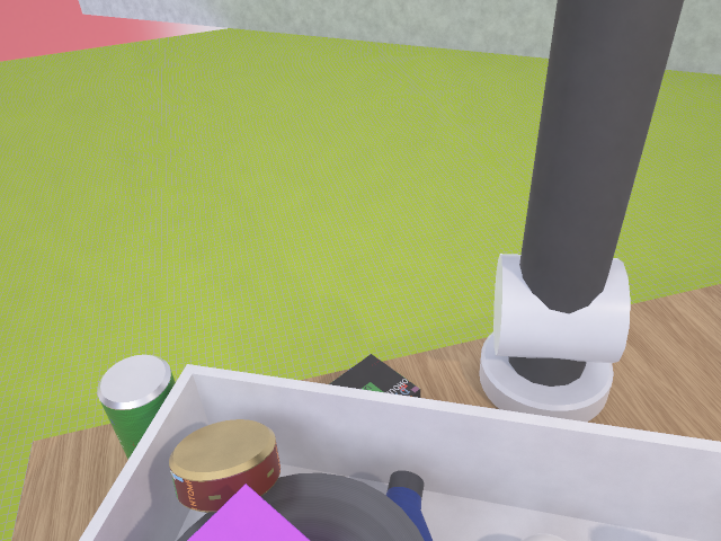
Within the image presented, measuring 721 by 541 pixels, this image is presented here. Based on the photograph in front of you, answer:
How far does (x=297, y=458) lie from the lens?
22.96 inches

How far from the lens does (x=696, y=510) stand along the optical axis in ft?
1.624

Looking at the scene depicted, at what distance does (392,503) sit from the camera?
43.6 centimetres

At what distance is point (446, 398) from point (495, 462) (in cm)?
14.3

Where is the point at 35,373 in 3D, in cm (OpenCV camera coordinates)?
(-89.6, 28.5, 162.3)

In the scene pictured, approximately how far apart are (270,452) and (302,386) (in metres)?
0.073

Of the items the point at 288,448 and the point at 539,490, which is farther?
the point at 288,448

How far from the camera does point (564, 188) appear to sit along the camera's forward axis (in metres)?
0.476

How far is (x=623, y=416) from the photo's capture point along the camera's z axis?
627mm

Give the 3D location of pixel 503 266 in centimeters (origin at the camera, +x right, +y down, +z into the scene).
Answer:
(13.6, -0.4, 58.1)

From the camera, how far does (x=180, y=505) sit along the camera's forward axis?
54.2cm

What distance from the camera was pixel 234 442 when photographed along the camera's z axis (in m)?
0.476

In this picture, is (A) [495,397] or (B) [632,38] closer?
(B) [632,38]

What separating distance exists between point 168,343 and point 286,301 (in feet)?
1.191

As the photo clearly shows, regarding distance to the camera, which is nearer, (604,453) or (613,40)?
(613,40)

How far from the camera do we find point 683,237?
1.959 m

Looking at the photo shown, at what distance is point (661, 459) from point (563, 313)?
0.143 metres
